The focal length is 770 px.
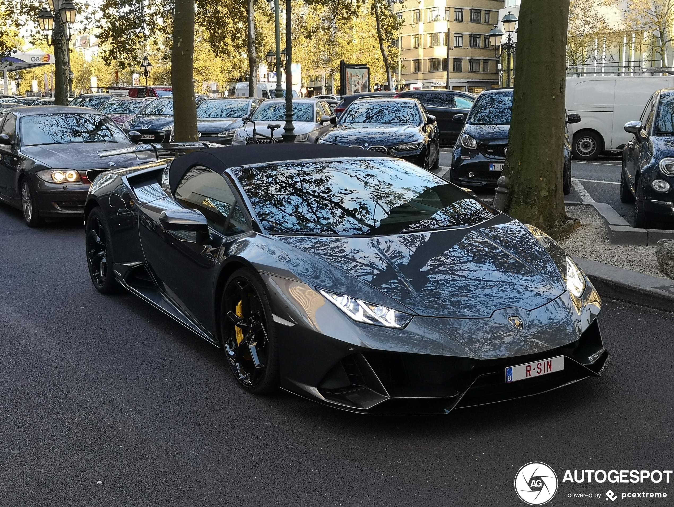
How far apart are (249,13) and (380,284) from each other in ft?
115

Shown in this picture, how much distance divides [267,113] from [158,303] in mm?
12988

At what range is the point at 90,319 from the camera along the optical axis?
18.9ft

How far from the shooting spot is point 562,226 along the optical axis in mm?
8000

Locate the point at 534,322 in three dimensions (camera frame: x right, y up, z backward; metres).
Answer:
(0.94, -0.33, -3.70)

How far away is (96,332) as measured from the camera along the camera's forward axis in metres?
5.45

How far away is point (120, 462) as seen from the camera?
3.43m

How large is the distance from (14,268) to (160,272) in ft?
9.88

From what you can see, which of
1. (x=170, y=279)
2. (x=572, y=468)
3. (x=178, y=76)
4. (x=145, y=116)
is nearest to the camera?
(x=572, y=468)

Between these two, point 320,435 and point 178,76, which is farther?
point 178,76

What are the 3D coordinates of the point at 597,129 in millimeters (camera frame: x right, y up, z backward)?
(5957, 2828, -17625)

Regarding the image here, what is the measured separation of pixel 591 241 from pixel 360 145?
19.2ft

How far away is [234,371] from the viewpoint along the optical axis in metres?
4.34

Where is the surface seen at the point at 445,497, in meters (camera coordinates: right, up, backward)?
(0.43, -0.97, -3.08)

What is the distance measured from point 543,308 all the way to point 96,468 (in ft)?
7.28

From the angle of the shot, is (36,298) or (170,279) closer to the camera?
(170,279)

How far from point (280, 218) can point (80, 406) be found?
150 cm

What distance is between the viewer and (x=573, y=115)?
13586 millimetres

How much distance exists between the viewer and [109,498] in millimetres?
3125

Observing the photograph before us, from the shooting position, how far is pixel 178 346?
5109 mm

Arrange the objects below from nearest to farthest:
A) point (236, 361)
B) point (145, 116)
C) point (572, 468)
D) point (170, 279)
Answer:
point (572, 468), point (236, 361), point (170, 279), point (145, 116)

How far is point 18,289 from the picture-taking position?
6.74 m

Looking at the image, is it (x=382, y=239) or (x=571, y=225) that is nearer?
(x=382, y=239)
